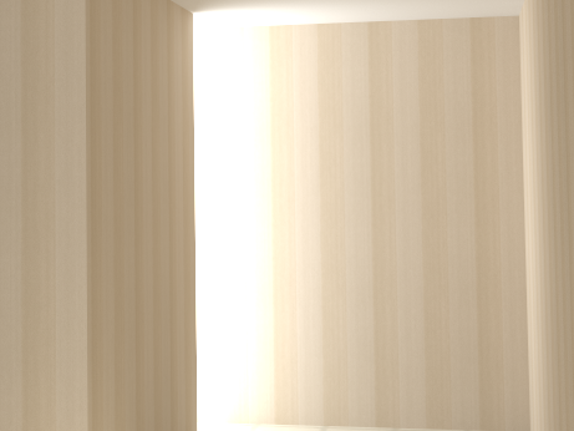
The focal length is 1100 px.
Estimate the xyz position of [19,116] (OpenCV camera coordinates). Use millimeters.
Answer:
(-1120, -413, 4566)

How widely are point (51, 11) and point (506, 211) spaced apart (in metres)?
3.30

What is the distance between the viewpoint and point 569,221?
12.8 ft

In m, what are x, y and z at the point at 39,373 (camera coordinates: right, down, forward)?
(-1.02, 0.65, 4.59)

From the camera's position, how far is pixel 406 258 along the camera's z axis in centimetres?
685

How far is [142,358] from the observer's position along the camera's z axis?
5.34 metres

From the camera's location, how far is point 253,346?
7023 millimetres

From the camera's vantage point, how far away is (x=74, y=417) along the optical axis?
4.57m

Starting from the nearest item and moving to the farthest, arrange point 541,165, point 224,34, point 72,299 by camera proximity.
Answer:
point 72,299
point 541,165
point 224,34

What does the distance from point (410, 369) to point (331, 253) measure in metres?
0.84

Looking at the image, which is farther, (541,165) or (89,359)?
(541,165)

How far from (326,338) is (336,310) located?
181 mm

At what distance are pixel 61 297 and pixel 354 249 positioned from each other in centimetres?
270

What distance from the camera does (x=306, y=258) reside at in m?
6.95

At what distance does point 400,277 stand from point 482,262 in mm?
504

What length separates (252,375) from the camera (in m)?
7.03

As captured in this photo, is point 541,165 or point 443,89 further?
point 443,89

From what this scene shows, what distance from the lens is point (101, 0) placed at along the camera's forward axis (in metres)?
4.71

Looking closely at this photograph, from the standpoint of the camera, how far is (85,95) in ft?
14.8

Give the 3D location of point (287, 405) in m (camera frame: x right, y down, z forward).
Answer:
(0.00, 1.17, 7.00)

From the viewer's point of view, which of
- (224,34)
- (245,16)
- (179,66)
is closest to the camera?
(179,66)

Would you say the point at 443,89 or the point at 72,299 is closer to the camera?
the point at 72,299

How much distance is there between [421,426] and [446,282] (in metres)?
0.89
